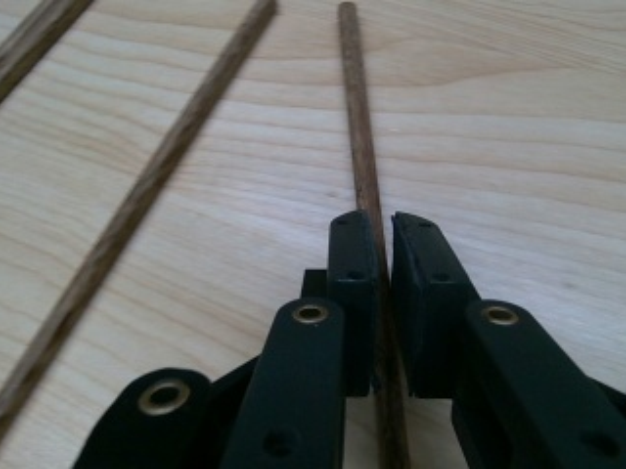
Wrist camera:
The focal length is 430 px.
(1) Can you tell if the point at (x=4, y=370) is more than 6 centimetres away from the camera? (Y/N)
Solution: Y
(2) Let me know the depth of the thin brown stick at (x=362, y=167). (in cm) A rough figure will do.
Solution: 13 centimetres
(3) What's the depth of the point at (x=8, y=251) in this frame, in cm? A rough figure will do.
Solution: 14 centimetres
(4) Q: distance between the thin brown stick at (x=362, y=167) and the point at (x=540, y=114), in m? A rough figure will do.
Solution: 0.06 metres
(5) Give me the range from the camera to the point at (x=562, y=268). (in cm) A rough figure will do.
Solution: 11 centimetres
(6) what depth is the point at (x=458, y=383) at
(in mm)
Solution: 75 millimetres
